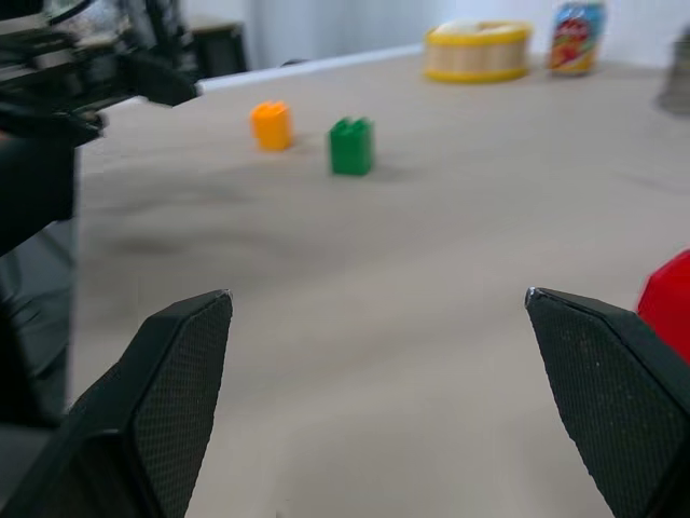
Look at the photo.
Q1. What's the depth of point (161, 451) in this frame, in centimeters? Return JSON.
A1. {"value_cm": 6.2}

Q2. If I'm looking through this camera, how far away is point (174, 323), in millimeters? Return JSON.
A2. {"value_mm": 74}

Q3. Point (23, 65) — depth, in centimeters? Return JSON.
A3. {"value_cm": 22.7}

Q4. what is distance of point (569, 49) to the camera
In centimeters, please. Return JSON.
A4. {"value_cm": 57.4}

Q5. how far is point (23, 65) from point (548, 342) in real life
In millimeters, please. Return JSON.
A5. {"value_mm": 282}

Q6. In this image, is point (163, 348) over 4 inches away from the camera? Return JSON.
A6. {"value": false}

